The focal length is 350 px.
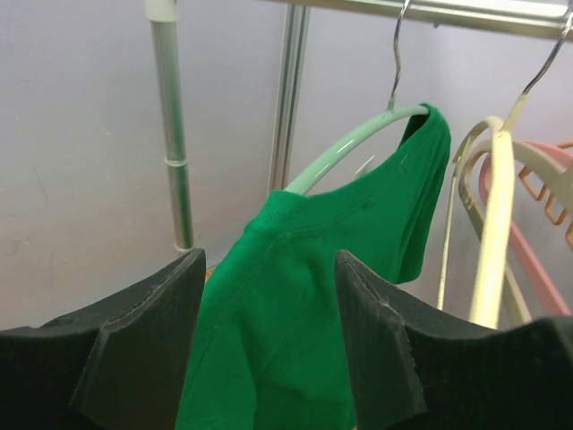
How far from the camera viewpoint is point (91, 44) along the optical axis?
1.457ft

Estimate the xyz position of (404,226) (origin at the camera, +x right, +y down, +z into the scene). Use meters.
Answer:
(0.117, 0.013, 0.337)

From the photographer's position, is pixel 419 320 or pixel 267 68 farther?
pixel 267 68

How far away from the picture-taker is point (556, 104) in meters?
0.414

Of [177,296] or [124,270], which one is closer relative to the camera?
[177,296]

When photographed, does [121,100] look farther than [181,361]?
Yes

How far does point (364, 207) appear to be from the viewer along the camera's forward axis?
0.843 ft

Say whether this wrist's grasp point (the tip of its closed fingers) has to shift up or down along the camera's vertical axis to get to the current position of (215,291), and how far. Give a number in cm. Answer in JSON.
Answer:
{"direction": "down", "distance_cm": 2.2}

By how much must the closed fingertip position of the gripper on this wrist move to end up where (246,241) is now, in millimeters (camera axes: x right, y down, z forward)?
(-13, -5, 34)

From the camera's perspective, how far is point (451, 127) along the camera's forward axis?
1.659 feet

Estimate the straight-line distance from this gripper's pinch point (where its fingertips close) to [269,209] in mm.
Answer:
43

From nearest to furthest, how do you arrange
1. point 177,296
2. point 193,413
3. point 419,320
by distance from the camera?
point 419,320, point 177,296, point 193,413

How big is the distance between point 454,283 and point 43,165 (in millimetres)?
657

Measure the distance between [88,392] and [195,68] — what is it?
0.571 m

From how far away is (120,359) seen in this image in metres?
0.073

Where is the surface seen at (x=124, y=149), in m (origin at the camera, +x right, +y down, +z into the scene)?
(-0.250, -0.100, 0.542)

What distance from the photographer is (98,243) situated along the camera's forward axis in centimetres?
59.4

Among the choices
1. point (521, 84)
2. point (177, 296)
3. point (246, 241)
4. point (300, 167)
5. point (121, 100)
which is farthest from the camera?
point (300, 167)

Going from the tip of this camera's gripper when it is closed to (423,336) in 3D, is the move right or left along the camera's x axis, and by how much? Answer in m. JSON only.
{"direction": "right", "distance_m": 0.030}

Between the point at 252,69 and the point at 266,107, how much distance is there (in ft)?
0.289

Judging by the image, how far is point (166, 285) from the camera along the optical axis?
10.3cm

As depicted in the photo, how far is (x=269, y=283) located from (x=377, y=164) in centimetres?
47.0

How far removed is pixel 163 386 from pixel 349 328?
0.198 ft

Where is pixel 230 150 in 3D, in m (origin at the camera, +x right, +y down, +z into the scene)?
(-0.106, -0.124, 0.690)

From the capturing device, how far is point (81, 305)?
2.059ft

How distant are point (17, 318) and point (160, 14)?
551mm

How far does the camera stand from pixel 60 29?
16.33 inches
